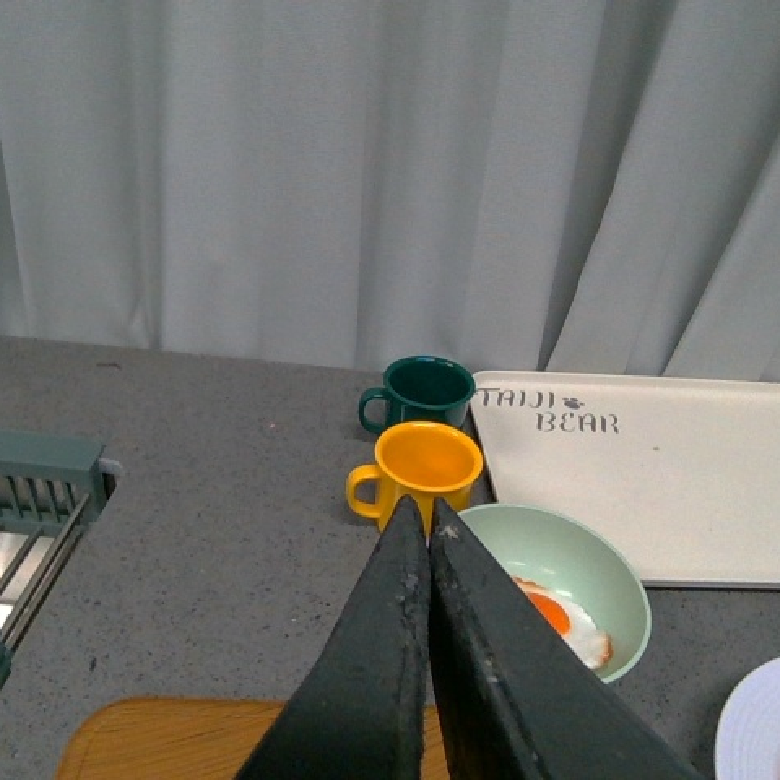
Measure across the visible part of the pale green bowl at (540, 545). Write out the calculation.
True size ≈ 11.8 cm
Opposite edges: (514, 506), (643, 652)
Apparent size = √((643 - 514)² + (652 - 506)²) = 195 px
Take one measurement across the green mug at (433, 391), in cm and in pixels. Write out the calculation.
True size ≈ 9.5 cm
Opposite edges: (361, 396), (475, 389)
Apparent size = √((475 - 361)² + (396 - 389)²) = 114 px
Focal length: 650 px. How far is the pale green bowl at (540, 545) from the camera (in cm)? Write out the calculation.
Depth = focal length · true size / apparent size = 650 · 11.8 / 195 = 39.3 cm
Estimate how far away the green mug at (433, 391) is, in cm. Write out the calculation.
Depth = focal length · true size / apparent size = 650 · 9.5 / 114 = 54.2 cm
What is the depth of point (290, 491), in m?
0.522
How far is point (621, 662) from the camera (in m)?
0.349
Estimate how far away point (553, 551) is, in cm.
43.1
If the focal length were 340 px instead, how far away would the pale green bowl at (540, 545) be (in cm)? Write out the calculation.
Depth = focal length · true size / apparent size = 340 · 11.8 / 195 = 20.6 cm
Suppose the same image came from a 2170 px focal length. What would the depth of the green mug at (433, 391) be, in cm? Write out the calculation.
Depth = focal length · true size / apparent size = 2170 · 9.5 / 114 = 180.8 cm
